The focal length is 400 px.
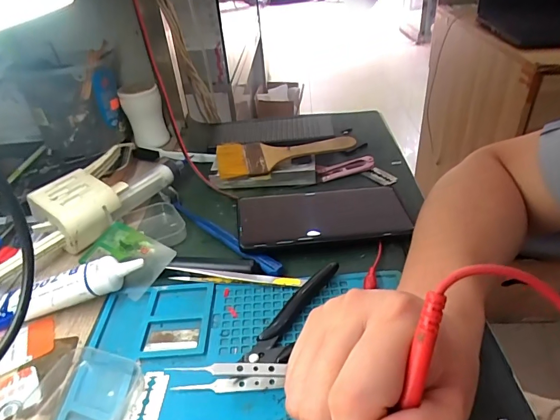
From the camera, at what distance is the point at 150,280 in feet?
1.14

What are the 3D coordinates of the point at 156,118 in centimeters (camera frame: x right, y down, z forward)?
(-17.5, -12.9, 56.1)

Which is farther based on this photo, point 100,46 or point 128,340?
point 100,46

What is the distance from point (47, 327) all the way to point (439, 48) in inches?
39.50

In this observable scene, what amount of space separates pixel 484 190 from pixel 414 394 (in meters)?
0.24

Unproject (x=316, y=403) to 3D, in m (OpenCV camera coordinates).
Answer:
(0.014, 0.076, 0.155)

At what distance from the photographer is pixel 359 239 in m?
0.36

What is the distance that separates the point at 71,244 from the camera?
37.6cm

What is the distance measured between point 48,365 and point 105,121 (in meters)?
0.34

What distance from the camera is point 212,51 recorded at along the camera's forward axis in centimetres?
113.3

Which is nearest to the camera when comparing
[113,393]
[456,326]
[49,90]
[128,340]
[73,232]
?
[456,326]

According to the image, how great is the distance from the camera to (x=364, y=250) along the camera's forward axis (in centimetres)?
36.0

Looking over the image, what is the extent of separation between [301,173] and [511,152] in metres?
0.21

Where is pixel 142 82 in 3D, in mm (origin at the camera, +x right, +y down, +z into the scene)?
(-210, -195, 606)

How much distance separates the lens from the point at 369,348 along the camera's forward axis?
0.506ft

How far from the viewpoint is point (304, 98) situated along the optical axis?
2.44m

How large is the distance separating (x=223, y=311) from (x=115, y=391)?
9.3cm

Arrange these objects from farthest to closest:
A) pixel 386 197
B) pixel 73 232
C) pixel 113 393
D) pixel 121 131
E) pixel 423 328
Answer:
pixel 121 131 > pixel 386 197 > pixel 73 232 > pixel 113 393 > pixel 423 328

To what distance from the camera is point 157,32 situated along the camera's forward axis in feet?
1.74

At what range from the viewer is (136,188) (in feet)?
1.41

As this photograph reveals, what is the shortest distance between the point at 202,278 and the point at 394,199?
0.681 ft

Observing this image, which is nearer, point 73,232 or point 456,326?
point 456,326

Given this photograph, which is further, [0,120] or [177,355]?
[0,120]
